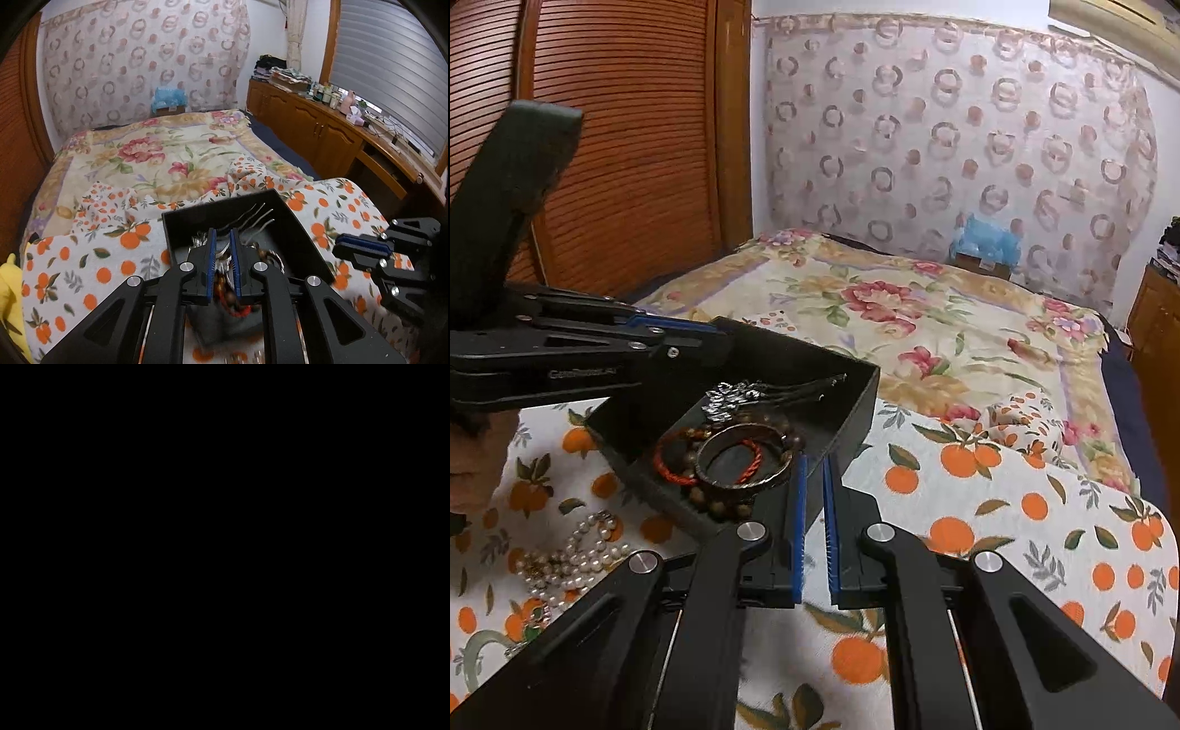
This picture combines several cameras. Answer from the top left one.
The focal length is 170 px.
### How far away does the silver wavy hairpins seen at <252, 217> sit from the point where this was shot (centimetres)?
20.8 centimetres

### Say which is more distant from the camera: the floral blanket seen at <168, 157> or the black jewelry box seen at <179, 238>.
the floral blanket

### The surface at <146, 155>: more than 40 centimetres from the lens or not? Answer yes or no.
yes

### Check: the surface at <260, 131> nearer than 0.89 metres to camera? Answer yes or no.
no

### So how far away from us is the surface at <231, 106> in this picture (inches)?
75.9 inches

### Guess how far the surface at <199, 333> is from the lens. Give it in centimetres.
12.3 centimetres

